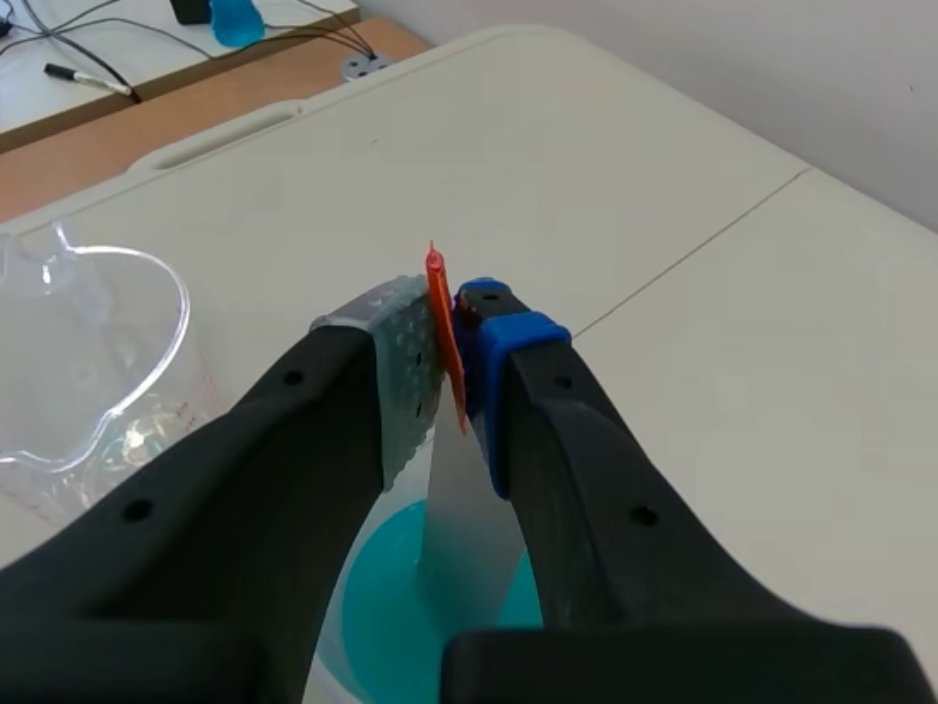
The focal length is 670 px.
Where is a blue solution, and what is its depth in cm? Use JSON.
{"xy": [235, 17], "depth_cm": 91.1}
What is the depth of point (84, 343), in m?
0.273
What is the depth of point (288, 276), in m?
0.361
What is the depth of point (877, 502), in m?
0.279
